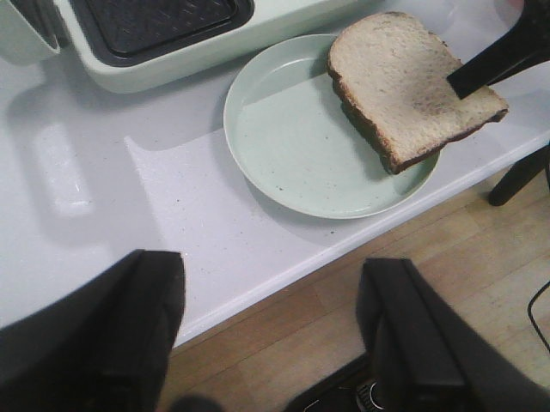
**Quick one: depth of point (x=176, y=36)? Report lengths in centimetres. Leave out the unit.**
33.5

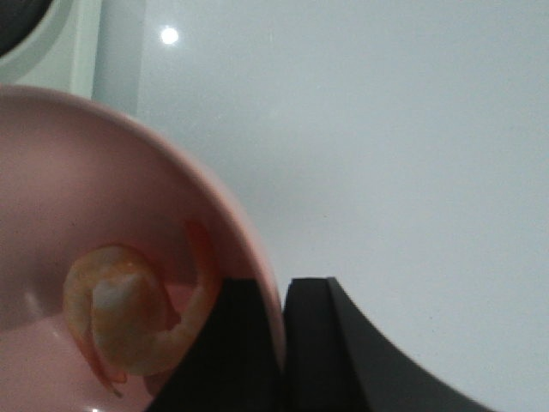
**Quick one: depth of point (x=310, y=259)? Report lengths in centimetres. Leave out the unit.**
31.8

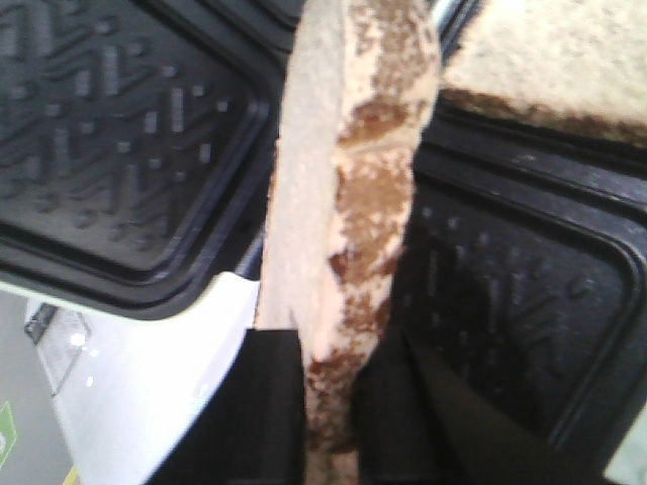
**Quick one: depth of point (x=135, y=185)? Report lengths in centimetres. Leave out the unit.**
20.3

